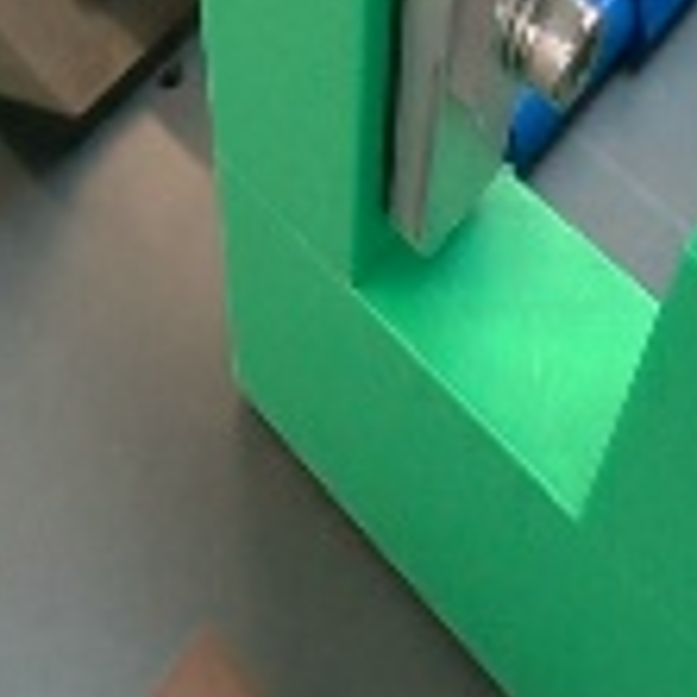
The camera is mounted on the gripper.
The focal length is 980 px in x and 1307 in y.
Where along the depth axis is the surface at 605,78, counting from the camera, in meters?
0.244
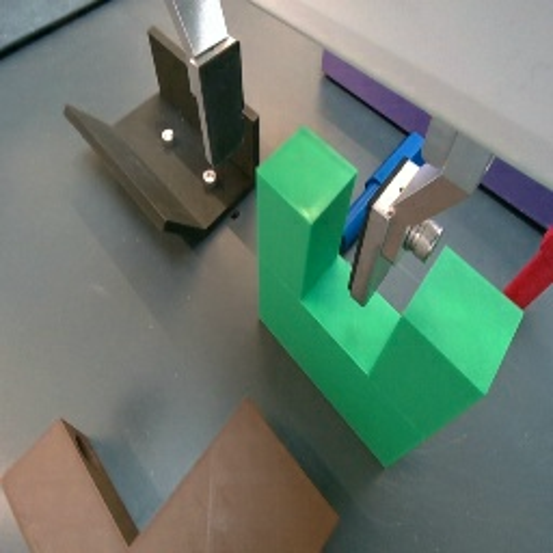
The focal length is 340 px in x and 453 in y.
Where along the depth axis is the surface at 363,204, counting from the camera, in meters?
0.238
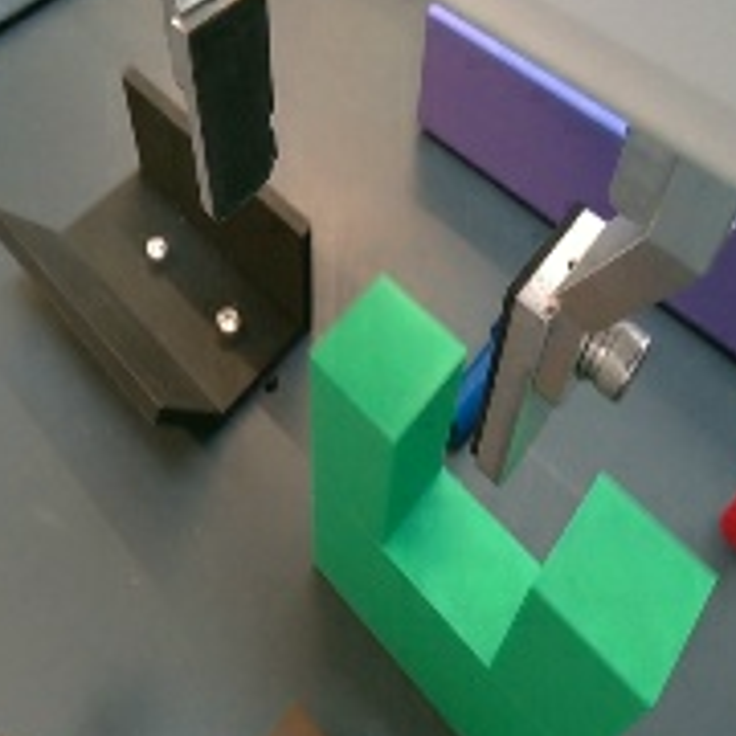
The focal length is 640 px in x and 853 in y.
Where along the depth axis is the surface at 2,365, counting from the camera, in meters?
0.280
